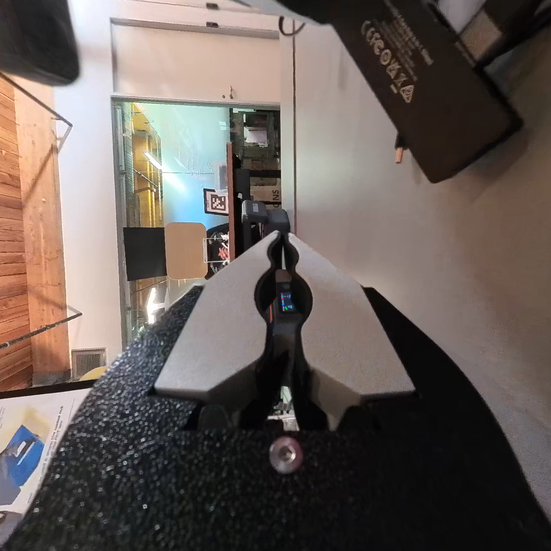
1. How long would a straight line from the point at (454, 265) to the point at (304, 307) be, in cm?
7.2 cm or so.
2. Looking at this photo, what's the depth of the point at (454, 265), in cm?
The point at (454, 265) sits about 12.0 cm away.
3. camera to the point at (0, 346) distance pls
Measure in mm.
2506 mm from the camera.
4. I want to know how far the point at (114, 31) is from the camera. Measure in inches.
Depth: 136.4 in.
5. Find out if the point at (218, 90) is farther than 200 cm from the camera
Yes
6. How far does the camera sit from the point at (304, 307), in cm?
Roughly 10.5 cm from the viewpoint.
